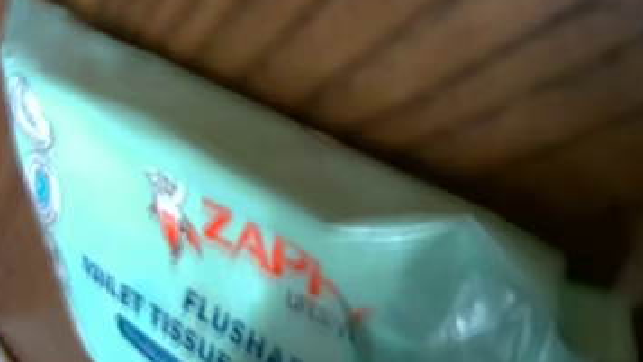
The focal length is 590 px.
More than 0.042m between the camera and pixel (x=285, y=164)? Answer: yep
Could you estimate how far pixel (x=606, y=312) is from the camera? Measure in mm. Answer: Pixel (x=606, y=312) sits about 74mm away.
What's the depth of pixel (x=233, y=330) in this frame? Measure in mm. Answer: Pixel (x=233, y=330) sits about 90mm away.
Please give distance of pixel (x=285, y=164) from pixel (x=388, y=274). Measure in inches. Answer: Estimated: 0.9in.
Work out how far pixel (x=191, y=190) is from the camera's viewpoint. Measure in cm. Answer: Close to 8.9cm.
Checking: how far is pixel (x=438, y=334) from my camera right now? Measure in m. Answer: That's 0.071m.
